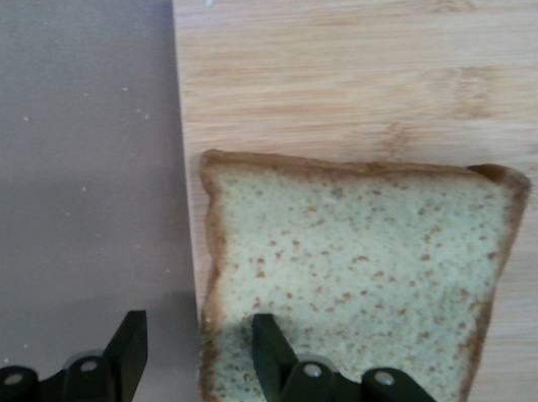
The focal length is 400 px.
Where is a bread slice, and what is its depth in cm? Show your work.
Location: (374, 261)
Edge pixels: (208, 291), (494, 293)
Span in the image = sqrt((494 - 208)**2 + (293 - 291)**2) = 286 px
True span ~ 10.6 cm
Depth = focal length * true span / span in the image = 400 * 10.6 / 286 = 14.8 cm
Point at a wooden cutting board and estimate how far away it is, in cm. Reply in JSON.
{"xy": [420, 63], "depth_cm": 14.4}
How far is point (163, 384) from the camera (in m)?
0.194
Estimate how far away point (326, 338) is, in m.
0.152
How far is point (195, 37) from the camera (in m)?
0.144
